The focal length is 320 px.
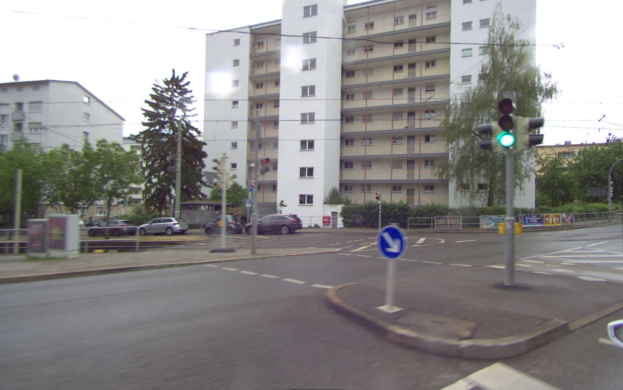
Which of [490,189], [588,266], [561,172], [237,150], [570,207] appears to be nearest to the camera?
[588,266]

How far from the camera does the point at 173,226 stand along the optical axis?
86.9 feet

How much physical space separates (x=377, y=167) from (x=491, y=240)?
84.1 ft

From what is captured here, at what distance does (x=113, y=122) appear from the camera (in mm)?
54237

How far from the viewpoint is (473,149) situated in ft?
90.3

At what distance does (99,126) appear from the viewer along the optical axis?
51.5m

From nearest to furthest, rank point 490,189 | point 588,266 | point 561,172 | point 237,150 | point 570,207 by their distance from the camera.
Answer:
point 588,266 < point 490,189 < point 570,207 < point 237,150 < point 561,172

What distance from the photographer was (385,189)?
38.1m

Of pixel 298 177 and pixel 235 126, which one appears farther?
pixel 235 126

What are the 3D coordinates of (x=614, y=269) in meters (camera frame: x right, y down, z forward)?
(6.67, 1.54, 7.08)

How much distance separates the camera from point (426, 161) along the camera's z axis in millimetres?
36668

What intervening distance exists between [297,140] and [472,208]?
58.6ft

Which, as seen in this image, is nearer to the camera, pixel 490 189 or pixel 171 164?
pixel 490 189

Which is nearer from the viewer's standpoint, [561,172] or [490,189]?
[490,189]

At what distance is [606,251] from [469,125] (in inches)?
758

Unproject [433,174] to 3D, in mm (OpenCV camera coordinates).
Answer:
(13564, -2545, 36252)

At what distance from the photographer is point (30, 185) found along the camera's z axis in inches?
910

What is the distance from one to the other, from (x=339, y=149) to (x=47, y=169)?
91.8ft

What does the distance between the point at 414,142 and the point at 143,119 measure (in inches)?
1179

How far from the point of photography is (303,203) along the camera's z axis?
33.4m

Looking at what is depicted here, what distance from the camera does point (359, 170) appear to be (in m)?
39.3

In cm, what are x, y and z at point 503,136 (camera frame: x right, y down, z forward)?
(333, -102, 561)

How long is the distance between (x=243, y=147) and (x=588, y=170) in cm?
4688
